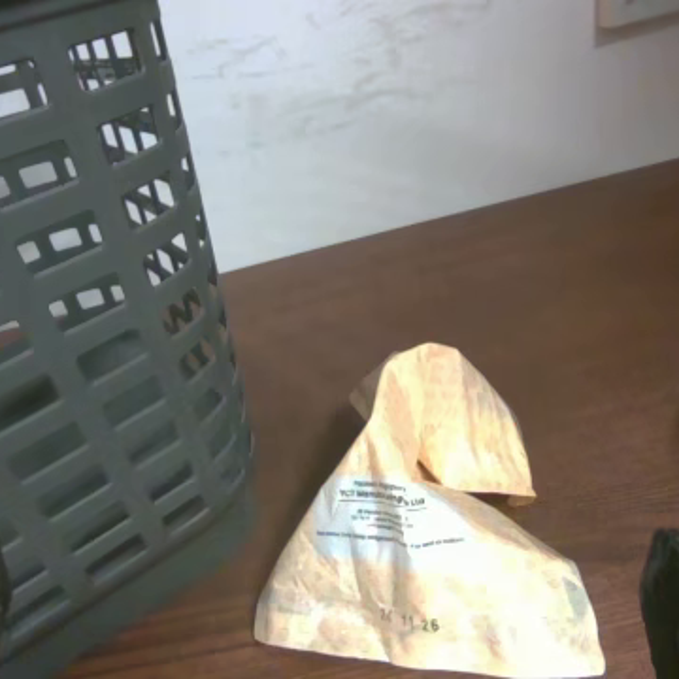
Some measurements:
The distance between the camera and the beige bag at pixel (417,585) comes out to 23.6 cm.
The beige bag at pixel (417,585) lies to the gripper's right.
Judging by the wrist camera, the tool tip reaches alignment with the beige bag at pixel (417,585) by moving down.
